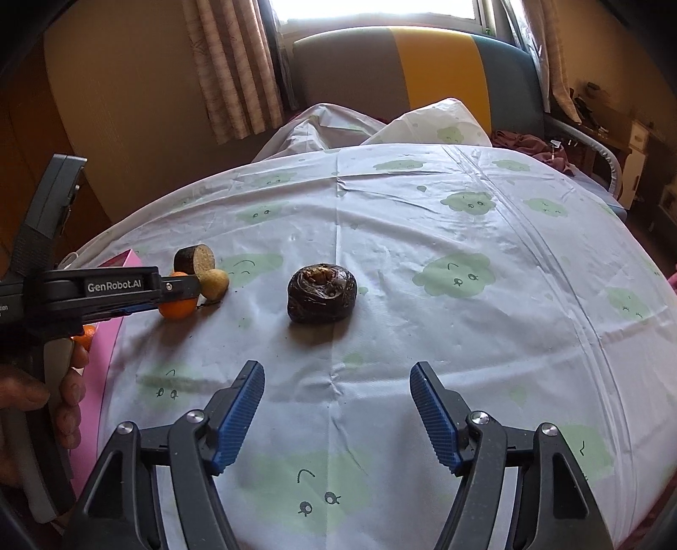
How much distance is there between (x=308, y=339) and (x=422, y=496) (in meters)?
0.115

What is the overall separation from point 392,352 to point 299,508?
10.2 centimetres

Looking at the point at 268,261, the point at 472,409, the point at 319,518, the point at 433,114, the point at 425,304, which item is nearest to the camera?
the point at 319,518

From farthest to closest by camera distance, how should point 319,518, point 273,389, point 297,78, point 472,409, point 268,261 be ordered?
point 297,78, point 268,261, point 273,389, point 472,409, point 319,518

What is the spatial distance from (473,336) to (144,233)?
46.0 centimetres

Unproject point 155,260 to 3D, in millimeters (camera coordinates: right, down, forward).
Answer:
(-234, -45, 276)

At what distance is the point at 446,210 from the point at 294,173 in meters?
0.227

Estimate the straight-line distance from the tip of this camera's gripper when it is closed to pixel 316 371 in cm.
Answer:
2.4

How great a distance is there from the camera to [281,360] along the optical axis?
15.6cm

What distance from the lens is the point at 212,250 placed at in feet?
0.850

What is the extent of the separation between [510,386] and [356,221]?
0.633 feet

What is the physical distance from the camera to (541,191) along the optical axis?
9.59 inches

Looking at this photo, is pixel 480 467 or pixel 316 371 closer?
pixel 480 467

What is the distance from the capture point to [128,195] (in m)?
1.139

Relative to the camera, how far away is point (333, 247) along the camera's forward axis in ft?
0.734

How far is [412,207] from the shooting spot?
247 mm

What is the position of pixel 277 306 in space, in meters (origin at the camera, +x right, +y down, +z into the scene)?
(-0.043, 0.008, 0.189)

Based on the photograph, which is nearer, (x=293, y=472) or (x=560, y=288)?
(x=293, y=472)

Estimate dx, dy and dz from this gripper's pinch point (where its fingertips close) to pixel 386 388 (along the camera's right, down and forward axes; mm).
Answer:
(26, 14, 5)

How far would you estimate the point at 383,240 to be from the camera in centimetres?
21.9

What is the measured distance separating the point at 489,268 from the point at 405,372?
4.38 inches

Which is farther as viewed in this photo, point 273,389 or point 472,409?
point 273,389

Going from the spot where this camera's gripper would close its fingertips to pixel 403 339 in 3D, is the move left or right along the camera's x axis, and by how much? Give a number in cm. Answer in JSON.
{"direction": "right", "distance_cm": 4.0}

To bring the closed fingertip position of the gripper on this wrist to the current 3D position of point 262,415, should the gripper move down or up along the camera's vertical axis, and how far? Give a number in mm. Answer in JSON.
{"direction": "down", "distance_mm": 31}

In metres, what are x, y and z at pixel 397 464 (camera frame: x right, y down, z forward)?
(0.029, 0.082, 0.105)

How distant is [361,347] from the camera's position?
0.507 ft

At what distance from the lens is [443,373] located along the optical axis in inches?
5.26
